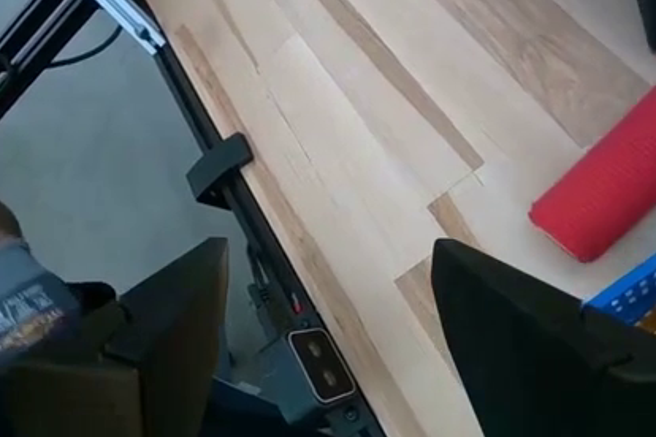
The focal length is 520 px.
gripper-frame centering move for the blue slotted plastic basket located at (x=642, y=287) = 5.7 in right and 2.6 in down
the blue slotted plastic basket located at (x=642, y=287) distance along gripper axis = 3.7 in
